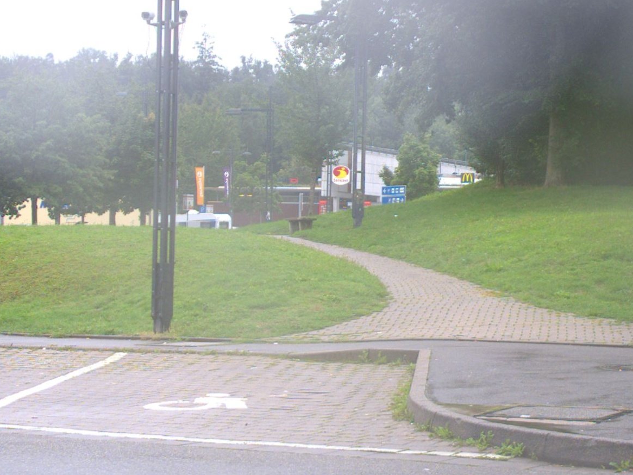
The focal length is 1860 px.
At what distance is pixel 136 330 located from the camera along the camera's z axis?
2365cm

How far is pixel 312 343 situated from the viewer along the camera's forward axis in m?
21.6

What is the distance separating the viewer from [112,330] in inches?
934

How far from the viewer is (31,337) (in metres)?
23.5

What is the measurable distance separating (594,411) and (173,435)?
311cm

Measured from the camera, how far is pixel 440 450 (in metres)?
12.6

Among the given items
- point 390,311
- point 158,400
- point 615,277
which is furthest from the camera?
point 615,277

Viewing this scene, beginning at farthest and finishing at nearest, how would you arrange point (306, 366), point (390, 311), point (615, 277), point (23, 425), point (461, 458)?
point (615, 277) → point (390, 311) → point (306, 366) → point (23, 425) → point (461, 458)

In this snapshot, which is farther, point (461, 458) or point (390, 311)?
point (390, 311)

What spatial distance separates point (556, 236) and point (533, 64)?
1863 centimetres

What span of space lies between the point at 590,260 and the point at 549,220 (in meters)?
7.17

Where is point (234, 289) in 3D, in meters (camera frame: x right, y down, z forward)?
(-1.14, 0.72, 26.01)

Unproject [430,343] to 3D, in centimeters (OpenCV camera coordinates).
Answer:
(123, 114, 2013)

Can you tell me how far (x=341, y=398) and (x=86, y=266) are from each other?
1301 cm

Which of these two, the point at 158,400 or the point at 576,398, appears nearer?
the point at 576,398

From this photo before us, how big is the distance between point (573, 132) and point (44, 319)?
23.4 metres

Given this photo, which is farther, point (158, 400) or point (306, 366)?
point (306, 366)

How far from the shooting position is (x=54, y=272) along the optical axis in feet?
93.7

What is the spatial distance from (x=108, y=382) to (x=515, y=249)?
52.8 ft

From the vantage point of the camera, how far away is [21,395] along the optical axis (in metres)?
16.9

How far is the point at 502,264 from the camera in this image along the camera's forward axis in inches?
1185

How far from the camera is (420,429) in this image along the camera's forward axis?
13757 millimetres

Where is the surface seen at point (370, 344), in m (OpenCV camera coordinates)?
(0.59, 1.16, 20.24)
